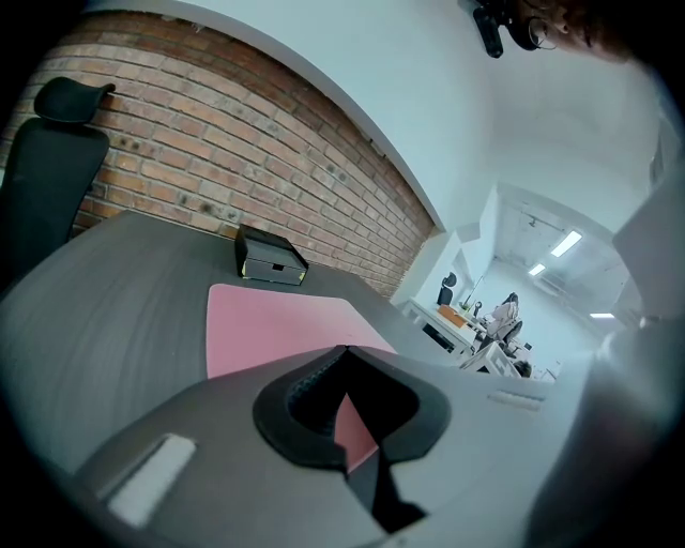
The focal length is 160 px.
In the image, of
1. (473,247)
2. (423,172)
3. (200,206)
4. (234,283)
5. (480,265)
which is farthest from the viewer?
(480,265)

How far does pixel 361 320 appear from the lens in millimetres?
519

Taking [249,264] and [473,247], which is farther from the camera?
[473,247]

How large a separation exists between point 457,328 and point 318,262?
1.210 meters

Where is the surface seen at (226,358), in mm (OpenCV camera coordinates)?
(-172, 128, 187)

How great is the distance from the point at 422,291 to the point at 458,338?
1.759ft

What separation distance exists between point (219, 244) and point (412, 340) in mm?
781

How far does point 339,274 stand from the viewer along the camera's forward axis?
0.879m

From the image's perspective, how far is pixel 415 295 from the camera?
137.2cm

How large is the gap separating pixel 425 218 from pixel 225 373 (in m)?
1.463

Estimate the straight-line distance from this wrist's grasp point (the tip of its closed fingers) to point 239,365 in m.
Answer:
0.198

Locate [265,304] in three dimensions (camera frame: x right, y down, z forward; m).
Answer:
(-0.183, 0.080, 0.349)

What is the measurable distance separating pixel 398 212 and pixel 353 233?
1.243ft

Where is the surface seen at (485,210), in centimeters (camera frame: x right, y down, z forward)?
(123.4, -52.7, 110.0)

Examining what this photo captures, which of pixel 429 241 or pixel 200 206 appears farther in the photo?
pixel 429 241

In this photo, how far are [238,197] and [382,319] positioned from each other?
0.722 m

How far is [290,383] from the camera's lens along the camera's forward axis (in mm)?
59

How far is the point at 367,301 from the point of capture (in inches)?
28.54

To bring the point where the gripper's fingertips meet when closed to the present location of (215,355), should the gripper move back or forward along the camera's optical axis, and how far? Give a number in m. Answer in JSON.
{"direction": "forward", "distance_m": 0.069}

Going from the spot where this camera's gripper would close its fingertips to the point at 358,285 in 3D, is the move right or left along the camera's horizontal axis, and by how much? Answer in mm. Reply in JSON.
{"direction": "right", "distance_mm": 66}

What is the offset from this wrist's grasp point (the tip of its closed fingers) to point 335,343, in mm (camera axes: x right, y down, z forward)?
(-29, 116, 245)

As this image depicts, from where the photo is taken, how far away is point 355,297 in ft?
2.275

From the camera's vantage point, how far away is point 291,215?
0.652 metres

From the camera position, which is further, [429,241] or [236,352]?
[429,241]

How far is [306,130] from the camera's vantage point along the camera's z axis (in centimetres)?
50.2

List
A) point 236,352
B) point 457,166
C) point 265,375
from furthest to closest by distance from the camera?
point 457,166 > point 236,352 > point 265,375

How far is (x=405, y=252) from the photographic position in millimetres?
1282
